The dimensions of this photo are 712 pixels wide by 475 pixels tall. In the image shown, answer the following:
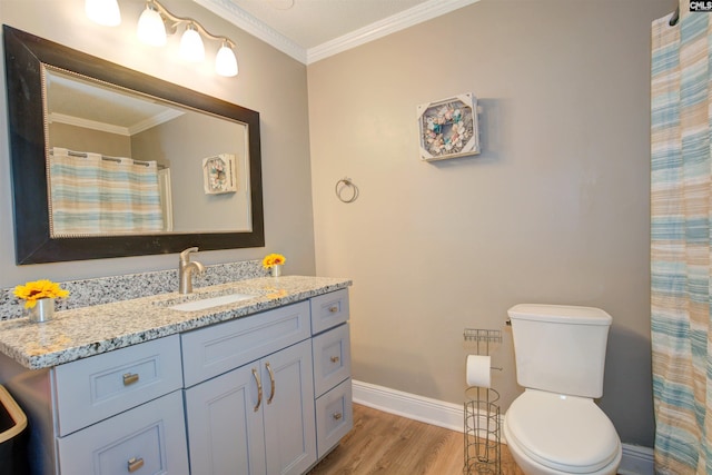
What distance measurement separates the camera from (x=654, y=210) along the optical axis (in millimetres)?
1394

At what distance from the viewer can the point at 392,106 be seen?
83.4 inches

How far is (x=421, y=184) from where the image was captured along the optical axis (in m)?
2.04

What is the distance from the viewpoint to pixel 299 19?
202 cm

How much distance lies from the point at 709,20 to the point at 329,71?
1884 millimetres

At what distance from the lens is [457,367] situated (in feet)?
6.47

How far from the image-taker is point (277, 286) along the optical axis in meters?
1.71

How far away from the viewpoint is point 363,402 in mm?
2305

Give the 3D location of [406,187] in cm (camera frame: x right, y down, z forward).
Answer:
(31, -31, 209)

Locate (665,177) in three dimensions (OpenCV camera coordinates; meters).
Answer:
(1.26, -0.24, 1.37)

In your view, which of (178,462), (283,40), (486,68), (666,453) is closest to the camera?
(178,462)

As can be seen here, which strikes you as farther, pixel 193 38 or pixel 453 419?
pixel 453 419

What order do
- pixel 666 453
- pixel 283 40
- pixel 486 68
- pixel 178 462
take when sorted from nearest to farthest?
1. pixel 178 462
2. pixel 666 453
3. pixel 486 68
4. pixel 283 40

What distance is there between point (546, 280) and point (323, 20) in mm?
1954

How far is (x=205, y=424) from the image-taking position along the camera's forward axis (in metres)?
1.12

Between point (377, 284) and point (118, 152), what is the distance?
1.55 metres

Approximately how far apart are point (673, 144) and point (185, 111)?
216 centimetres

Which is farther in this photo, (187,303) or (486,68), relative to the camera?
(486,68)

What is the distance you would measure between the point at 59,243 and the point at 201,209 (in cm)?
61

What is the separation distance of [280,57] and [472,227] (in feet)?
5.36

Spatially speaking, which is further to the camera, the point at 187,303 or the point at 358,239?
the point at 358,239

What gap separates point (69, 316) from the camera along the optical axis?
117 centimetres

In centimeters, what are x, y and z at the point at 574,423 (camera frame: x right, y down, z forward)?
(83, 71, 129)
